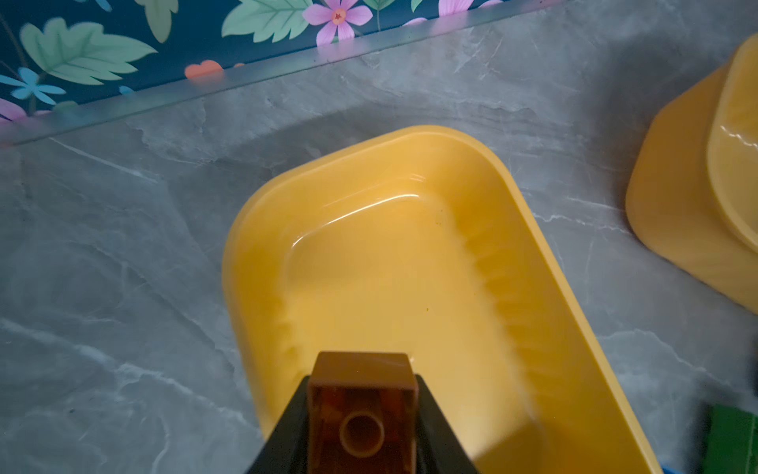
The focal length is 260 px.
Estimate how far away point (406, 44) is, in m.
0.249
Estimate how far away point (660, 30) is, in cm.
26.1
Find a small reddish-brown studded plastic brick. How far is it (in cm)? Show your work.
Pixel: (363, 414)
Edges: (308, 412), (416, 412)
Apparent size = 416 − 308 = 108 px
Actual size ≈ 2.8 cm
Depth = focal length × actual size ÷ apparent size = 260 × 2.8 ÷ 108 = 6.7 cm
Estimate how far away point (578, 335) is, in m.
0.136
